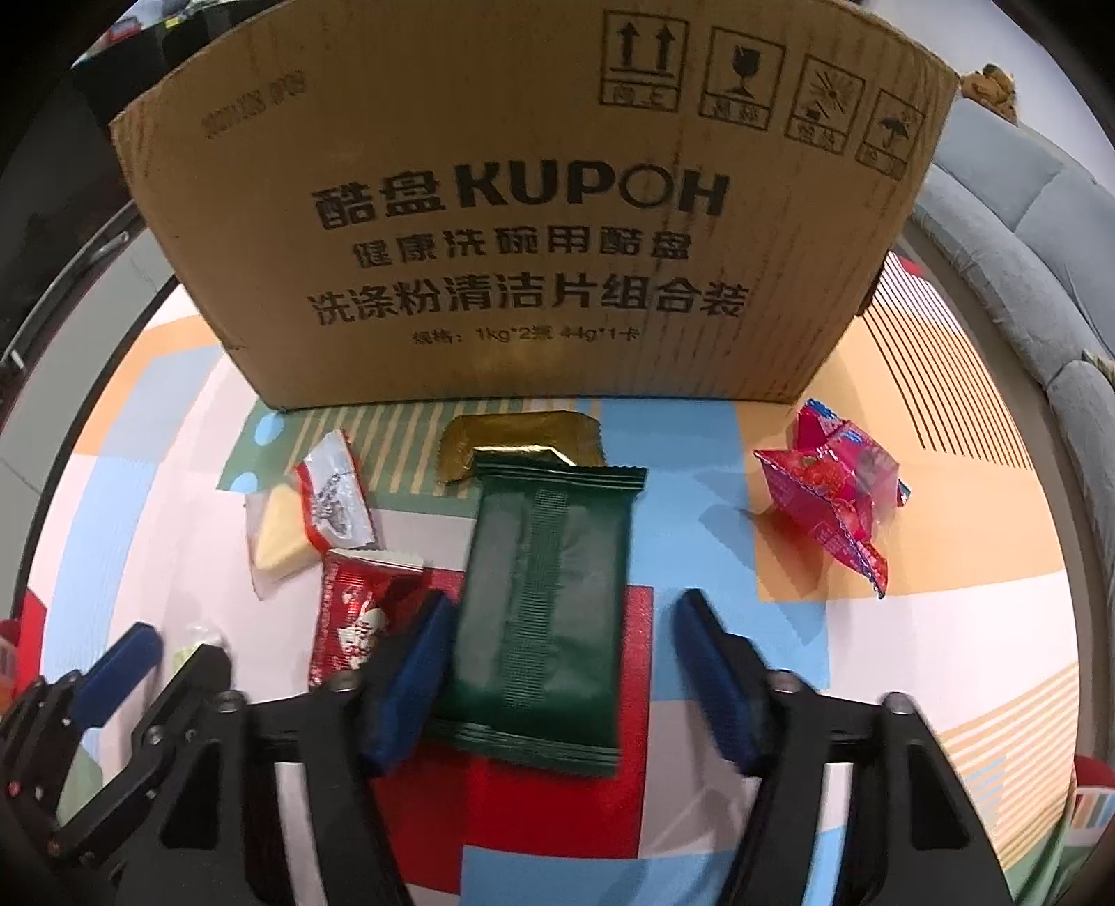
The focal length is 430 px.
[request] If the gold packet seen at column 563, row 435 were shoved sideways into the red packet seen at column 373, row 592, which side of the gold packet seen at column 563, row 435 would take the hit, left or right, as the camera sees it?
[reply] Left.
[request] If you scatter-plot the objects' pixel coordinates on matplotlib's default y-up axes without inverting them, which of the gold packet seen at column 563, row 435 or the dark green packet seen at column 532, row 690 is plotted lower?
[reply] The gold packet.
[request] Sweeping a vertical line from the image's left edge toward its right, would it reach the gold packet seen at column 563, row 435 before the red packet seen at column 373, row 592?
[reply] No.
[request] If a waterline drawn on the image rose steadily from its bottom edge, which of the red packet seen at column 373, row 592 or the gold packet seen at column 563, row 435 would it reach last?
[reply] The gold packet.
